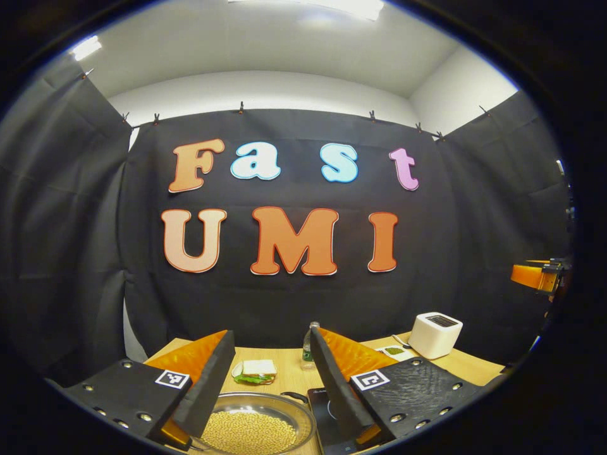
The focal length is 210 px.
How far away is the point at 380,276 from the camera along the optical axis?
0.828m

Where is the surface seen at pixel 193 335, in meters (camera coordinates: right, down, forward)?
(-0.487, 0.578, 0.712)

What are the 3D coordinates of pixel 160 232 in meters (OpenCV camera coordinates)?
(-0.613, 0.025, 0.717)

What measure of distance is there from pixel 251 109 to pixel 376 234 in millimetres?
931

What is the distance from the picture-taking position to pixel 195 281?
73.3cm

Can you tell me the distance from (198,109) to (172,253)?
2.885ft

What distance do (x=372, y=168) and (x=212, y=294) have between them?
3.168 ft

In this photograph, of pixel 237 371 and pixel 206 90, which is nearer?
pixel 237 371

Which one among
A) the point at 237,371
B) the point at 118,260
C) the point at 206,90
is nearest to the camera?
the point at 237,371

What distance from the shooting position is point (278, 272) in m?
0.790

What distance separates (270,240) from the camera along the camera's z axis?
31.16 inches

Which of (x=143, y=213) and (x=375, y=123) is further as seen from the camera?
(x=375, y=123)

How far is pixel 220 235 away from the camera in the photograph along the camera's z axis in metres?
0.767

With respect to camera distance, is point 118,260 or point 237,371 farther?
point 118,260

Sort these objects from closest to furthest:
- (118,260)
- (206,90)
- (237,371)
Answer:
(237,371) → (118,260) → (206,90)

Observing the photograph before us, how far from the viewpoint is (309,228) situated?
81.5cm

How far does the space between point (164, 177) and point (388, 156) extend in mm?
1089

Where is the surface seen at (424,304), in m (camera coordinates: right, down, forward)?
(0.639, 0.434, 0.830)

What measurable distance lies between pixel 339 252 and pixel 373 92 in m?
1.301

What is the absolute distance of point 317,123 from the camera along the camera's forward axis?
873 mm

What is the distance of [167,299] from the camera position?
70.3cm

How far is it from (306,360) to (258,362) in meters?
0.157

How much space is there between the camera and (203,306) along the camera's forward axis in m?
0.731
